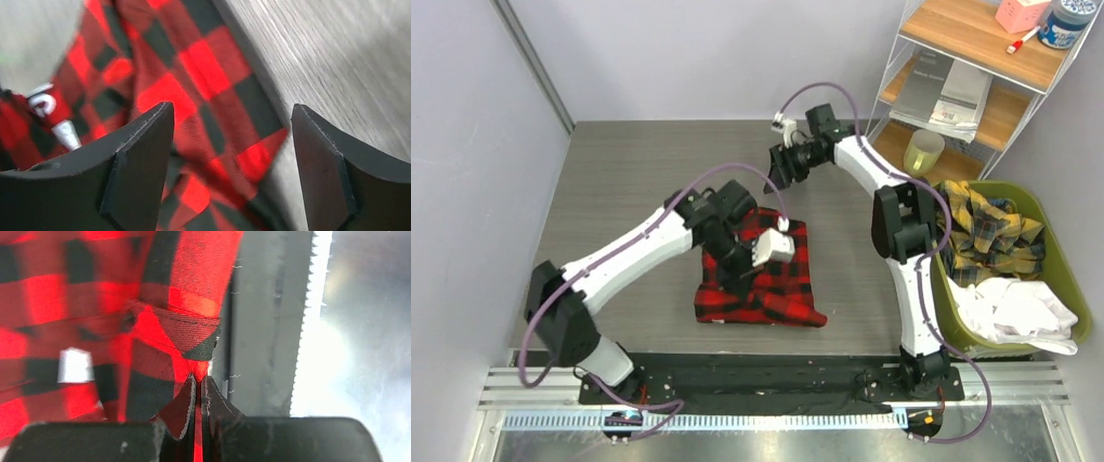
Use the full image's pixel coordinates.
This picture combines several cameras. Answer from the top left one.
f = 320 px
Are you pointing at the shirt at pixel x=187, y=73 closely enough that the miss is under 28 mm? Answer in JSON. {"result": false}
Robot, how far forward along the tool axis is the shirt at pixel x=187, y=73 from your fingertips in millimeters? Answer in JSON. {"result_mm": 66}
